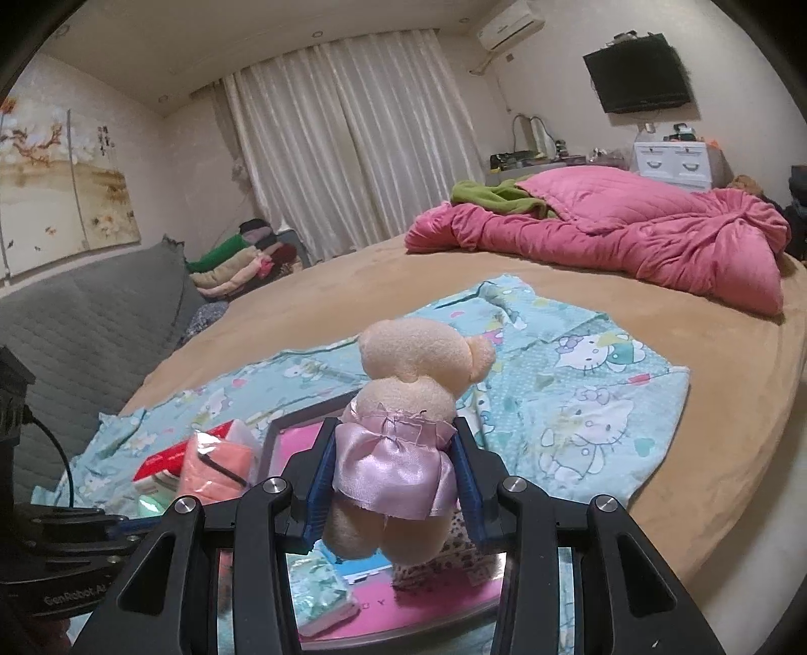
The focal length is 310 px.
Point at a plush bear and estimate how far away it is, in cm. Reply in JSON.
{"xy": [393, 503], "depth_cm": 8.6}
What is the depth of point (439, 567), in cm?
16.6
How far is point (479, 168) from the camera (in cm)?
280.2
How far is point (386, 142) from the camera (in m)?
2.507
